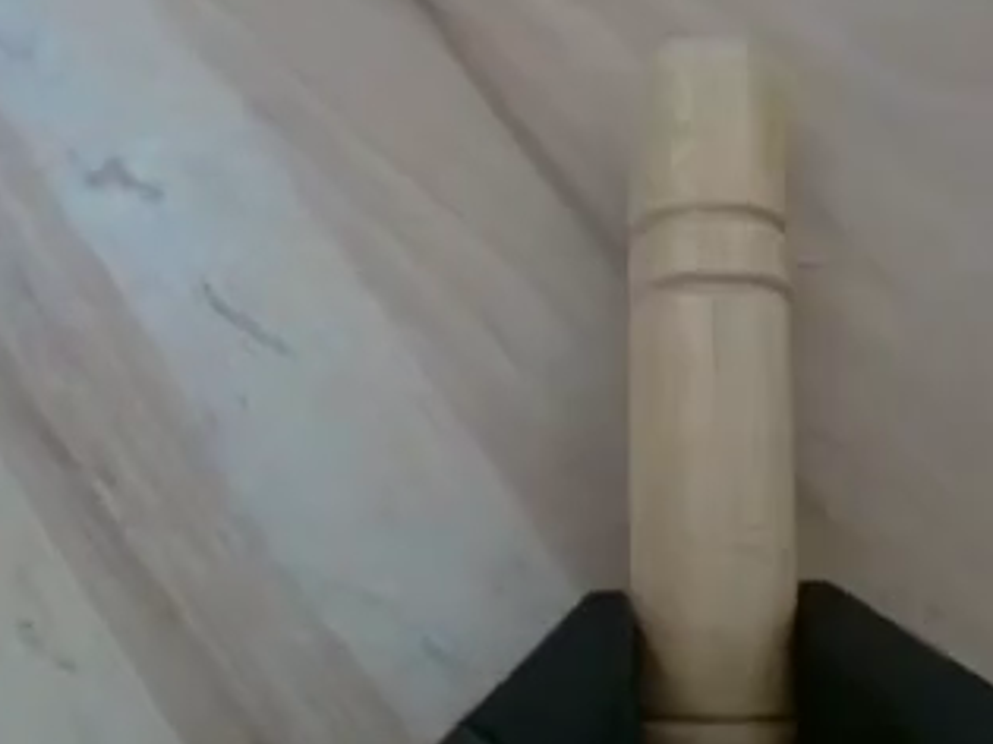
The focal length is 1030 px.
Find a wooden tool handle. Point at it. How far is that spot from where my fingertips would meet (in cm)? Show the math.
Where the fingertips would meet: at (698, 624), depth ≈ 11.0 cm
Wooden tool handle: at (710, 275), depth ≈ 9.7 cm
Forward = object depth - fingertip depth = 9.7 - 11.0 = -1.3 cm
Right of the fingertips ≈ 0.0 cm
Down from the fingertips ≈ -3.5 cm
Total distance = √(forward² + right² + down²) = √((-1.3)² + 0.0² + (-3.5)²) = 3.7 cm
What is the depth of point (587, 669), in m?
0.083
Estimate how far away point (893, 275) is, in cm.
11.0
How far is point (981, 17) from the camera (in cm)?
11.3
